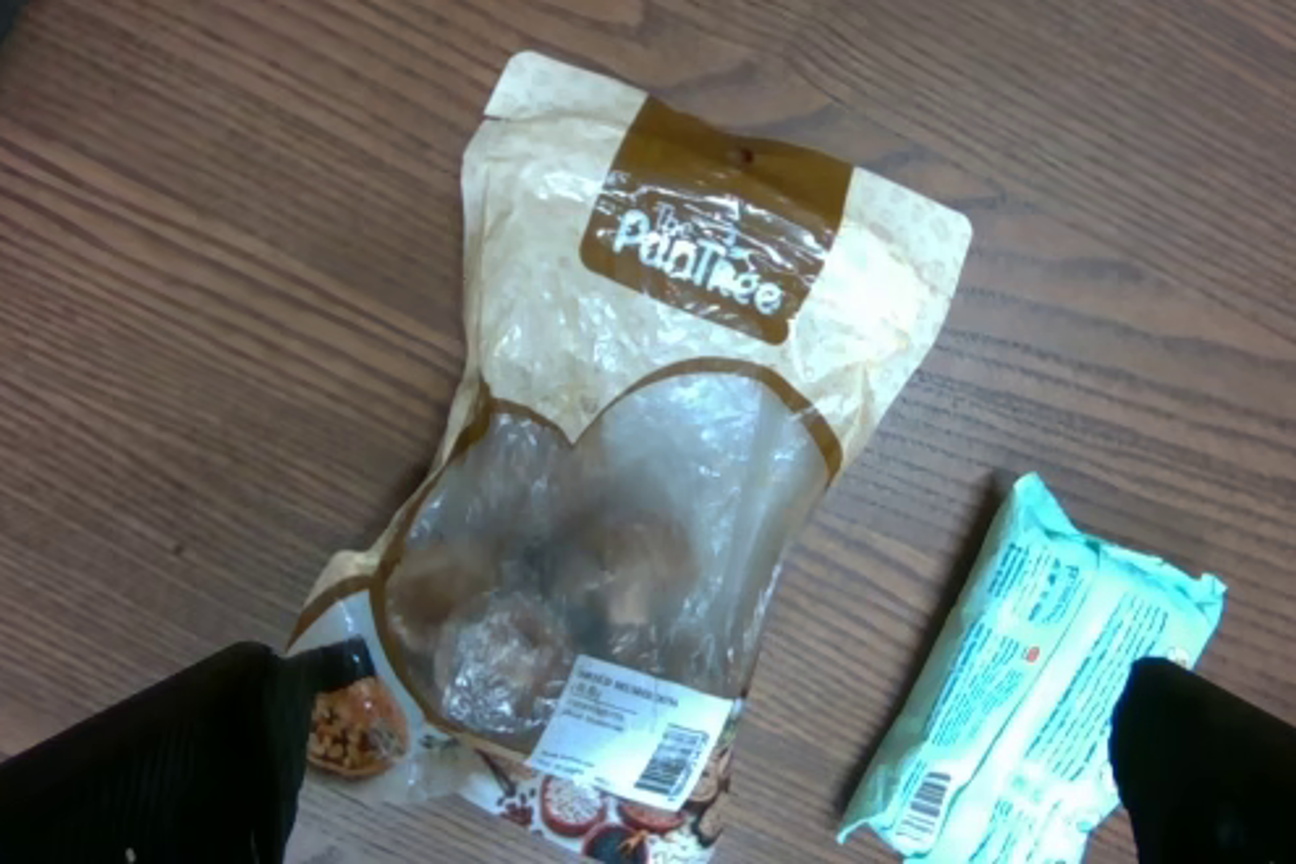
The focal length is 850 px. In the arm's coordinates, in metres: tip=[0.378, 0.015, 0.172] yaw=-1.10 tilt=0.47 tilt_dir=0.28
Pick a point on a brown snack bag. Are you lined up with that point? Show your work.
Brown snack bag: pixel (713, 276)
Where the gripper would land: (650, 516)
Offset right in the image ≈ 0.019 m
Offset up in the image ≈ 0.070 m
Image right, in the arm's axes = (cos(yaw), sin(yaw)) = (cos(-1.10), sin(-1.10)) = (0.454, -0.891)
Image up, in the arm's axes = (-sin(yaw), cos(yaw)) = (0.891, 0.454)
Move = offset right · image right + offset up · image up = 0.019 · (0.454, -0.891) + 0.070 · (0.891, 0.454) = (0.071, 0.015) m
Goal = tip + move = (0.378, 0.015) + (0.071, 0.015) = (0.449, 0.030) m
Distance to move = √(0.071² + 0.015²) = 0.073 m
Lined up (within 0.02 m)? 0.073 ≥ 0.02, so no
